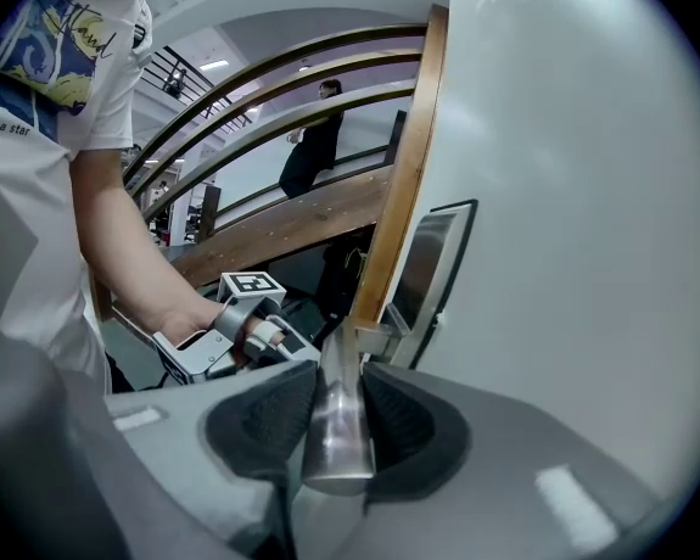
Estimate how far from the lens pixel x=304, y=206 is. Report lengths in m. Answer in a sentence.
It's 0.652 metres away.
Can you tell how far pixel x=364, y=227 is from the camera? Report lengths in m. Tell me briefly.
Maybe 0.667 metres.
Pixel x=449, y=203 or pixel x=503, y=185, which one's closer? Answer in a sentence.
Pixel x=503, y=185 is nearer.
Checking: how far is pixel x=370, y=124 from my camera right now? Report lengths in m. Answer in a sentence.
It's 1.638 metres away.
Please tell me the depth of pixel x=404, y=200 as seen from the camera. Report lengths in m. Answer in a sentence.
I'd estimate 0.494 metres.
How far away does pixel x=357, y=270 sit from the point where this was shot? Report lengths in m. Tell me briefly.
About 1.115 metres from the camera.
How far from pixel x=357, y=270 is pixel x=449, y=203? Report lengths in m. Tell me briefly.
Around 0.981 metres, point to point.
